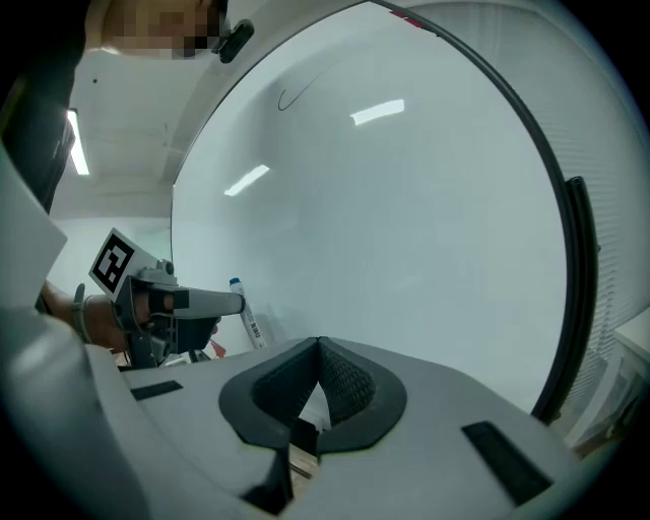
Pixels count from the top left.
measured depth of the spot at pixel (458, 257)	10.3 centimetres
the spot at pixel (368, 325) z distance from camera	14.5 centimetres
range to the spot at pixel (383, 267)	13.5 centimetres
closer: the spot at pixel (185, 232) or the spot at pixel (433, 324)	the spot at pixel (433, 324)
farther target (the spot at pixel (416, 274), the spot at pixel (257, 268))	the spot at pixel (257, 268)
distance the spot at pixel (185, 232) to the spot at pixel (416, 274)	62.1 centimetres
